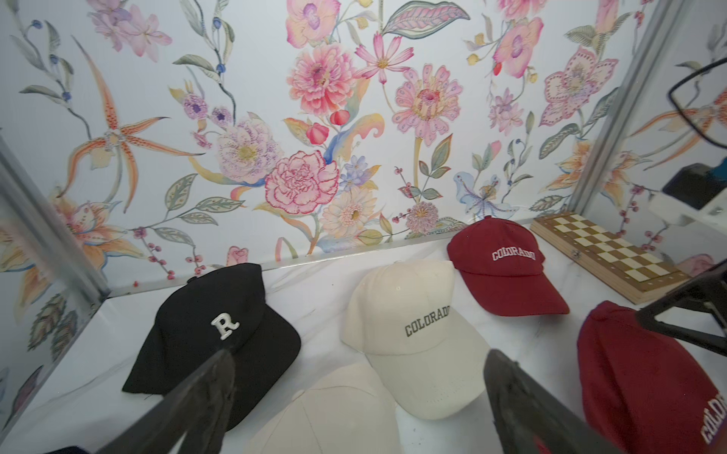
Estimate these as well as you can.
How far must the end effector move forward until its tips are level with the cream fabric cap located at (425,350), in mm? 190 millimetres
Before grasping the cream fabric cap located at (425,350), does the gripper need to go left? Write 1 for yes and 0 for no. 0
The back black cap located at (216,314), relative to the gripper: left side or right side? Left
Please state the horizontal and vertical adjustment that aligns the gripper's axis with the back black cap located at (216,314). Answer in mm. 209 millimetres left / 192 millimetres down
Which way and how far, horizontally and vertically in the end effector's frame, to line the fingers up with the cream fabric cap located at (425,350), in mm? 95 millimetres right / 239 millimetres down
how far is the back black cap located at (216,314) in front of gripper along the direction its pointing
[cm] 21.1 centimetres
